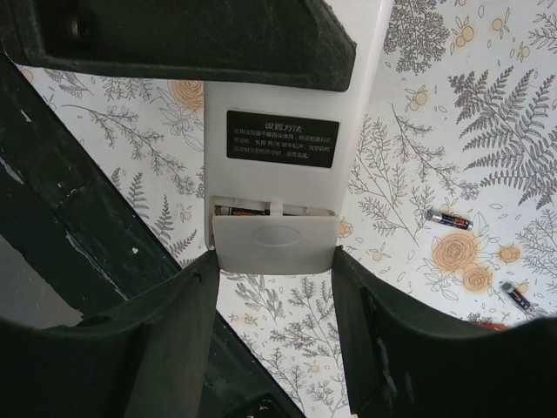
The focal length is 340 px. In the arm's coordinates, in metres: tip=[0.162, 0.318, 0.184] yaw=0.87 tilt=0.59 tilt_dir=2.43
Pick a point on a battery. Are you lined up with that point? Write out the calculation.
Battery: at (453, 221)
Going straight down, the gripper lands at: (275, 256)
Offset right in the picture: about 0.164 m
Offset up in the picture: about -0.036 m (measured parallel to the ground, though from here the point appears above the landing spot)
Picture right, in the arm's axes = (cos(yaw), sin(yaw)) = (cos(0.87), sin(0.87)) = (0.645, 0.764)
Picture up, in the arm's axes = (-sin(yaw), cos(yaw)) = (-0.764, 0.645)
Move = offset right * picture right + offset up * picture up = 0.164 * (0.645, 0.764) + (-0.036) * (-0.764, 0.645) = (0.133, 0.102) m
Target = tip + move = (0.162, 0.318) + (0.133, 0.102) = (0.295, 0.420) m
Length of the move = sqrt(0.133^2 + 0.102^2) = 0.168 m
Lined up (within 0.02 m)? 0.168 >= 0.02, so no
